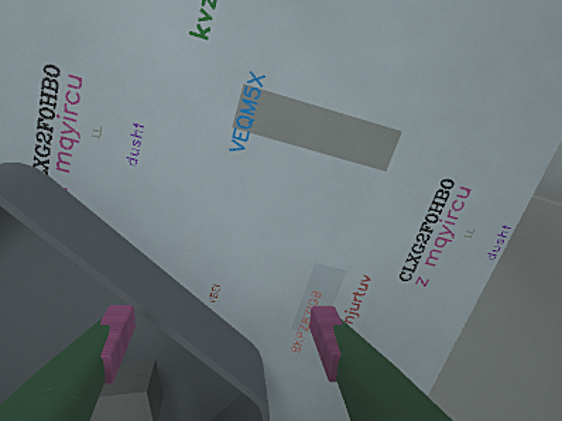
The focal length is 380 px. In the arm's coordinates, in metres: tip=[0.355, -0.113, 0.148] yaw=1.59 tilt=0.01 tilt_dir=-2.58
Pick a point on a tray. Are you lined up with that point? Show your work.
Tray: pixel (9, 314)
Going straight down, the gripper lands at: (224, 261)
Gap right in the picture ≈ -0.110 m
Gap up in the picture ≈ -0.030 m
Picture right, in the arm's axes = (cos(yaw), sin(yaw)) = (cos(1.59), sin(1.59)) = (-0.019, 1.000)
Picture up, in the arm's axes = (-sin(yaw), cos(yaw)) = (-1.000, -0.019)
Move = gap right × picture right + gap up × picture up = -0.110 × (-0.019, 1.000) + (-0.030) × (-1.000, -0.019) = (0.032, -0.109) m
Target = tip + move = (0.355, -0.113) + (0.032, -0.109) = (0.387, -0.222) m
Length of the move = √(0.032² + (-0.109)²) = 0.114 m
Lined up (within 0.02 m)? 0.114 ≥ 0.02, so no
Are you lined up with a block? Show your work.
Block: pixel (127, 403)
Going straight down, the gripper lands at: (224, 261)
Gap right in the picture ≈ -0.046 m
Gap up in the picture ≈ -0.064 m
Picture right, in the arm's axes = (cos(yaw), sin(yaw)) = (cos(1.59), sin(1.59)) = (-0.019, 1.000)
Picture up, in the arm's axes = (-sin(yaw), cos(yaw)) = (-1.000, -0.019)
Move = gap right × picture right + gap up × picture up = -0.046 × (-0.019, 1.000) + (-0.064) × (-1.000, -0.019) = (0.065, -0.045) m
Target = tip + move = (0.355, -0.113) + (0.065, -0.045) = (0.420, -0.158) m
Length of the move = √(0.065² + (-0.045)²) = 0.079 m
Lined up (within 0.02 m)? 0.079 ≥ 0.02, so no
